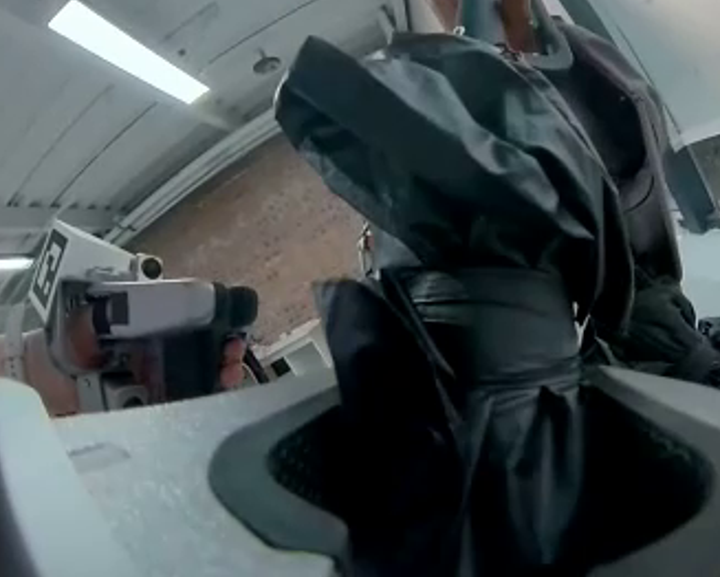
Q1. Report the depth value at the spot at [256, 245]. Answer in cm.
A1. 339.7 cm

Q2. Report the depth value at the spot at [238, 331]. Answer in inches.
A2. 9.0 in

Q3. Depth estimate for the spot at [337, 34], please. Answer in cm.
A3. 244.5 cm

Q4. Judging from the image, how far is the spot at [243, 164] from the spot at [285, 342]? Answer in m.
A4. 1.726 m

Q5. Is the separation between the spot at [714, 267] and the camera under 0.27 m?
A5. no

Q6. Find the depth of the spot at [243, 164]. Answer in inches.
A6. 129.5 in

